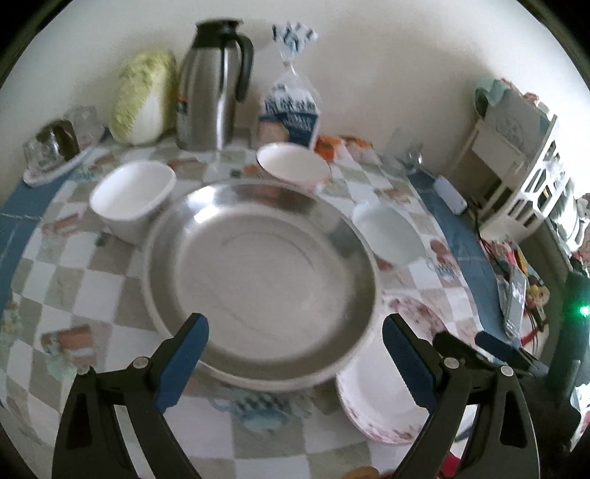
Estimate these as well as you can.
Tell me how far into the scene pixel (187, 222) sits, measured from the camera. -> 22.4cm.
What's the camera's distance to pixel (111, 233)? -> 23.7cm.
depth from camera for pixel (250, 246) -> 24.7cm.
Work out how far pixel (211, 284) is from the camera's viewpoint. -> 20.7cm.
